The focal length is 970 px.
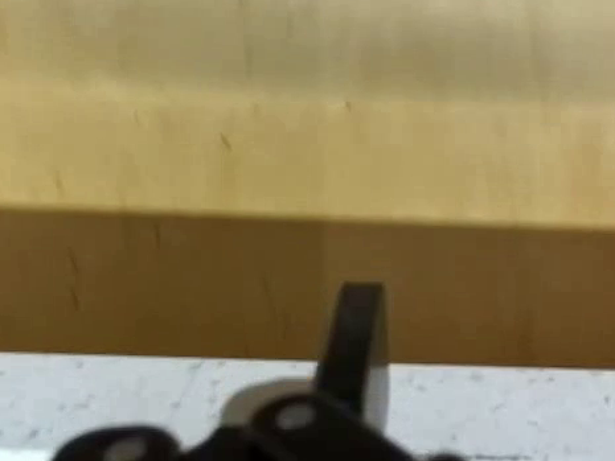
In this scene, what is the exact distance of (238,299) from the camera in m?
0.399

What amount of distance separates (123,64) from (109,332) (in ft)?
0.386

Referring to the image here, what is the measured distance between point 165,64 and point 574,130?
149mm

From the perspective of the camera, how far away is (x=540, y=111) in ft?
1.123

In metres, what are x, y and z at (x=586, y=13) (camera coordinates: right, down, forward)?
(0.096, -0.075, 0.321)

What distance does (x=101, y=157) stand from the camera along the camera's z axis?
0.375m

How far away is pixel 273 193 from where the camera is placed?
37.3cm

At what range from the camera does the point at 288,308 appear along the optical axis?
39.8 cm

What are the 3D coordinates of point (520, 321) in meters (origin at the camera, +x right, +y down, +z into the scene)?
(0.087, 0.038, 0.388)

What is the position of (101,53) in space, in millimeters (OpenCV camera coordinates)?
(-71, -62, 353)

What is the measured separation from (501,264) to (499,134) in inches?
2.25

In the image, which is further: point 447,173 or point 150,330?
point 150,330

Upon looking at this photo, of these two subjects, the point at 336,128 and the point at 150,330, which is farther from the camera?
the point at 150,330

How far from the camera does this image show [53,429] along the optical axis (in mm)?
247

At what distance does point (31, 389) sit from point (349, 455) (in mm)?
173

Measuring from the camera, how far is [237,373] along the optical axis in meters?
0.262

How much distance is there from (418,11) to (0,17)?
0.143 meters

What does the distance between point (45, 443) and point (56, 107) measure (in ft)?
0.518

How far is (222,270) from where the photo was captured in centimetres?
39.3

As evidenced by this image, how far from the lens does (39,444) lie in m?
0.244
